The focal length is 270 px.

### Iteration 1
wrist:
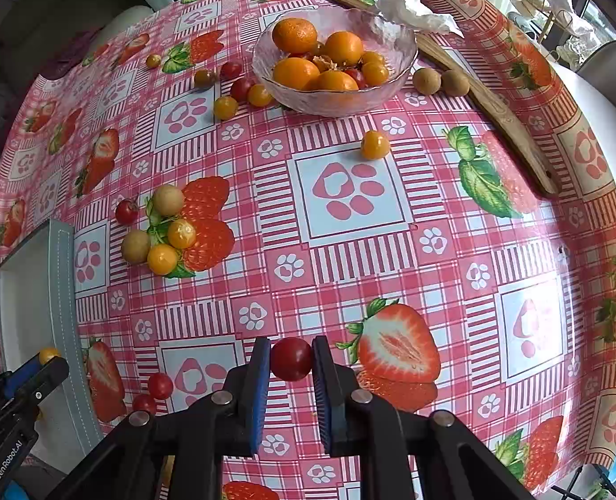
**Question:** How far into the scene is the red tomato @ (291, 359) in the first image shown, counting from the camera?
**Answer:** approximately 11.1 cm


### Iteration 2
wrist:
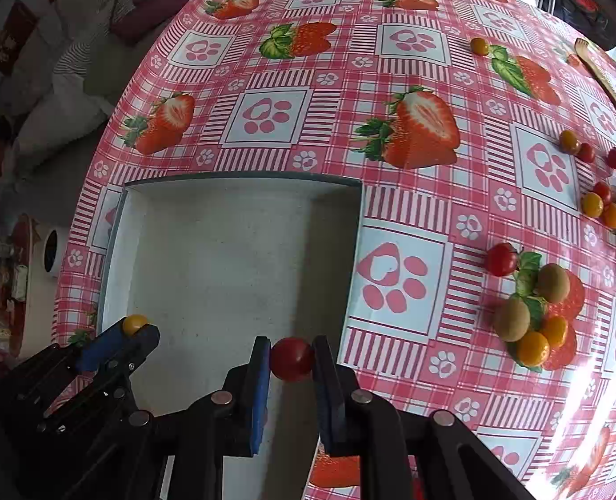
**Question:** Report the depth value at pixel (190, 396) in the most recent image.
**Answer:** approximately 18.3 cm

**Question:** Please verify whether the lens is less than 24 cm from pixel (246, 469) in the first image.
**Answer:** yes

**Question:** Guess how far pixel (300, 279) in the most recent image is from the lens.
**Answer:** approximately 18.2 cm

